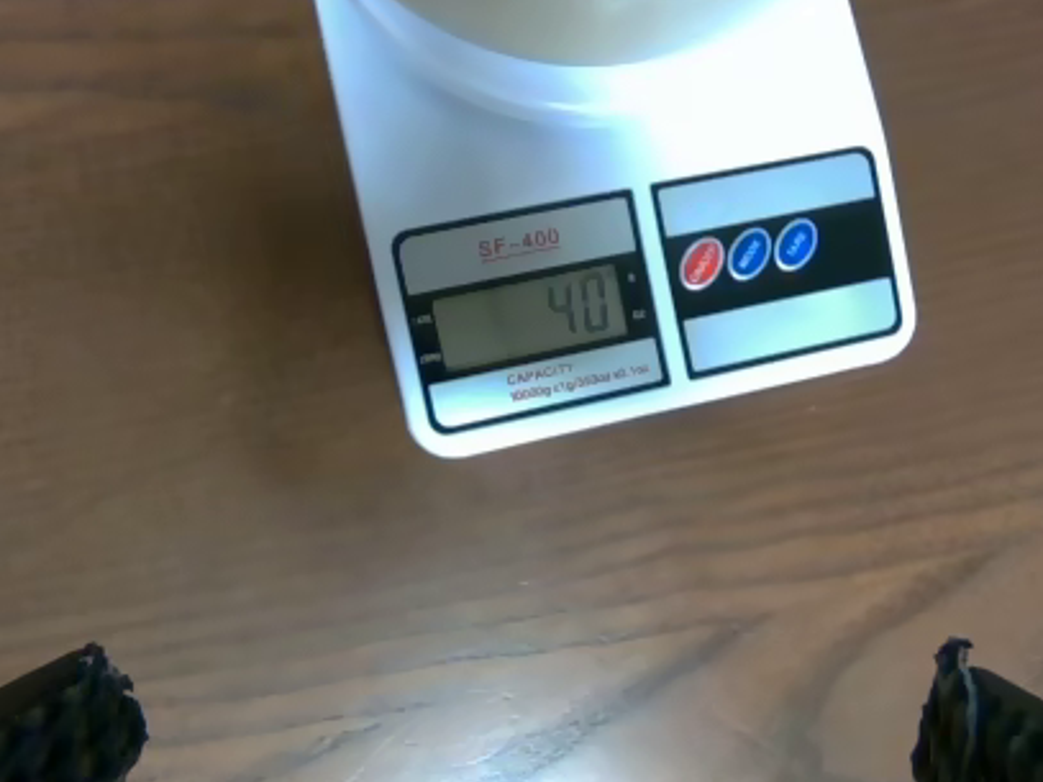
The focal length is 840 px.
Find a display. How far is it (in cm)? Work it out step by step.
Position in the image: (547, 314)
Opposite edges: (440, 335), (621, 299)
Size in pixels = √((621 − 440)² + (335 − 299)²) = 185 px
Real size ≈ 5.0 cm
Depth = focal length × real size ÷ size in pixels = 840 × 5.0 ÷ 185 = 22.7 cm
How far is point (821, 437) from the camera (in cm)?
25.2
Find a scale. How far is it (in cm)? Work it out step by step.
Position in the image: (634, 229)
Opposite edges: (363, 212), (874, 102)
Size in pixels = √((874 − 363)² + (212 − 102)²) = 523 px
Real size ≈ 14.9 cm
Depth = focal length × real size ÷ size in pixels = 840 × 14.9 ÷ 523 = 23.9 cm
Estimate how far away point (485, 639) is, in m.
0.24
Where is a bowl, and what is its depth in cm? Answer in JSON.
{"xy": [554, 19], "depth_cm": 16.4}
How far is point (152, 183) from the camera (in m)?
0.24
